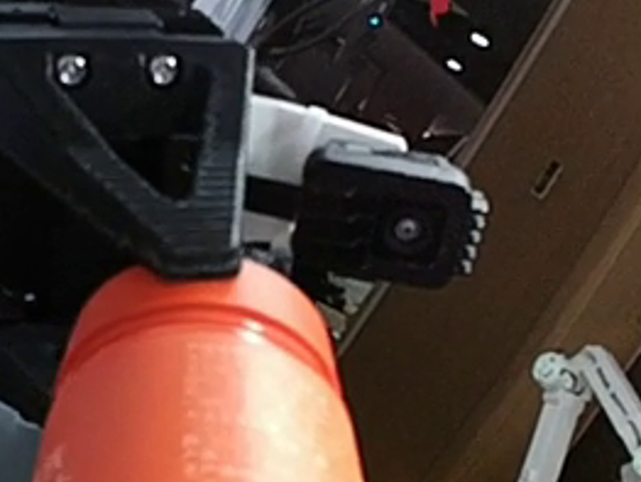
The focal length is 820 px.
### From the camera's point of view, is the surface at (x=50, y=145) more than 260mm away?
no

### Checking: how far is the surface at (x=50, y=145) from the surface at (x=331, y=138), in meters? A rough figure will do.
about 0.10m

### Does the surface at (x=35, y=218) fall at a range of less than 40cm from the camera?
yes

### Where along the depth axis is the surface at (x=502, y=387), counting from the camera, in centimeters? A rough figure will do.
about 268cm

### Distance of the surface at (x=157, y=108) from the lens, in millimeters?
about 182mm

